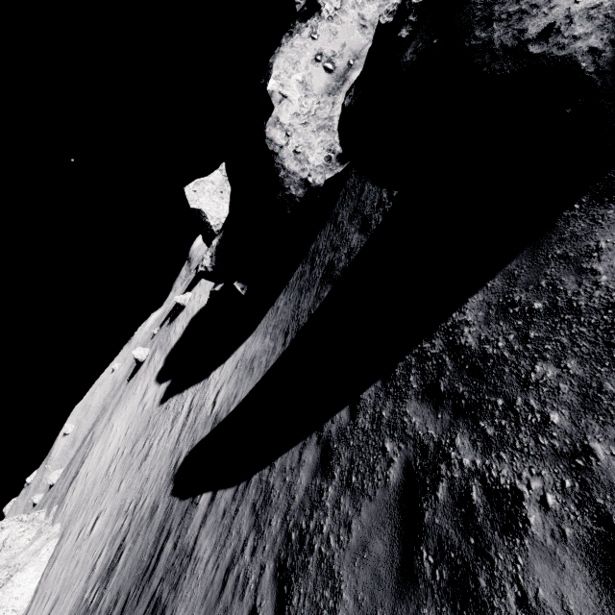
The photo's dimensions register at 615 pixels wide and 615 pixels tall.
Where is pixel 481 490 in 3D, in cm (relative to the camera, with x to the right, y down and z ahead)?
(166, 174, 292)

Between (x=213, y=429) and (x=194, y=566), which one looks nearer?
(x=194, y=566)

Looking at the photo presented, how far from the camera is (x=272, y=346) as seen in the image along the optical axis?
47.3ft

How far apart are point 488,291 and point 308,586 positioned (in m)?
4.87

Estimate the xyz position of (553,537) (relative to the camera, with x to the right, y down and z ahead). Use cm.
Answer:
(183, 171, 229)

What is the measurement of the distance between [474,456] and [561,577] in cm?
108

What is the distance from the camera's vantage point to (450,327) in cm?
445

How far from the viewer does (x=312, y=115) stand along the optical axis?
13.9m

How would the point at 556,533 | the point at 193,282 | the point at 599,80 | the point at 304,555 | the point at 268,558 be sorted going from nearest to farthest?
the point at 556,533 → the point at 599,80 → the point at 304,555 → the point at 268,558 → the point at 193,282

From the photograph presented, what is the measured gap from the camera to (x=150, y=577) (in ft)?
37.0

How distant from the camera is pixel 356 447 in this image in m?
5.10

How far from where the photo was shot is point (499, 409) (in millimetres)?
3172

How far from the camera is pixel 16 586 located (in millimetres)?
25125

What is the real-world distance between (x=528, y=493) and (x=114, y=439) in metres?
37.6

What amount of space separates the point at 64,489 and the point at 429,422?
155 ft

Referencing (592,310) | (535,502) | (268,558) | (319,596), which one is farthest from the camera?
(268,558)

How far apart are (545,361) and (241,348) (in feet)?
59.5

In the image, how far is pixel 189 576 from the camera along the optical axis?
8633mm

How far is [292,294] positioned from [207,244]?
2436cm

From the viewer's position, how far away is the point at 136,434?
27438 mm

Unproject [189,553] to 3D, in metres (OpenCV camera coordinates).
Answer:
(-3.65, 7.65, 9.55)

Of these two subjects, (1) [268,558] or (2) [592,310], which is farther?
(1) [268,558]
